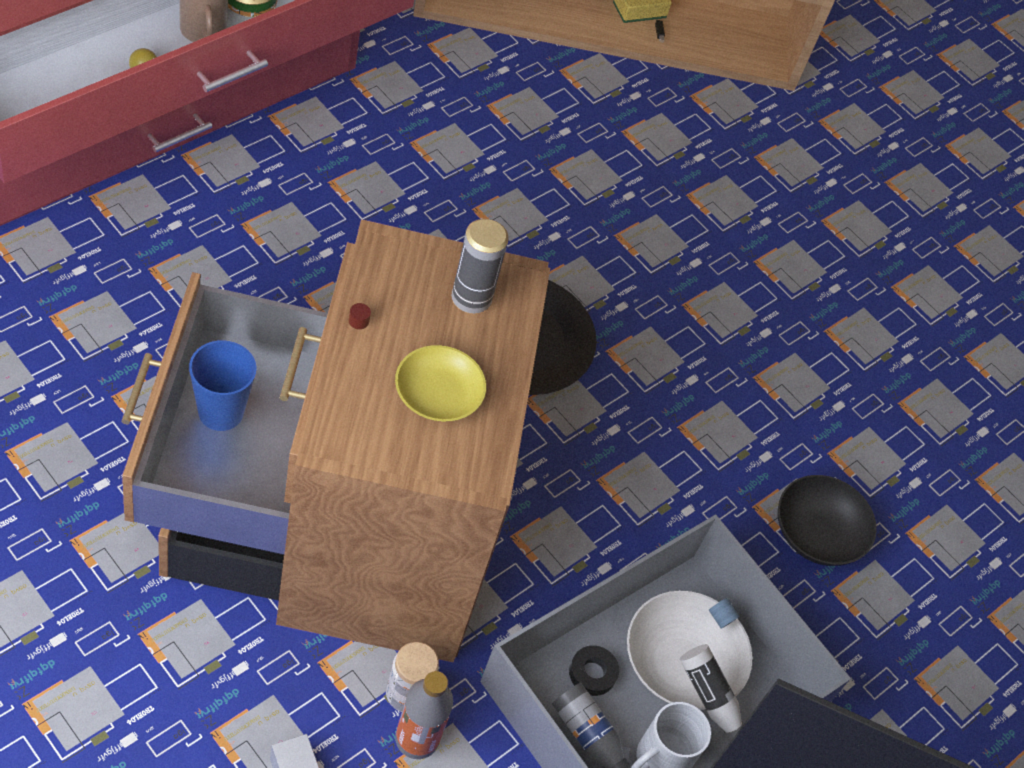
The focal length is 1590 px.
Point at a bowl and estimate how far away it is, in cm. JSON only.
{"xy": [440, 383], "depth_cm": 197.8}
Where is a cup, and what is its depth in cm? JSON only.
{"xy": [222, 376], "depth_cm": 221.0}
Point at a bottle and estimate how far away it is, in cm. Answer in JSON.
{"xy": [713, 689], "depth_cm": 217.6}
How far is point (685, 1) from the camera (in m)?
3.09
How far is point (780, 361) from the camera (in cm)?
265.5
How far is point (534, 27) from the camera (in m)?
2.98
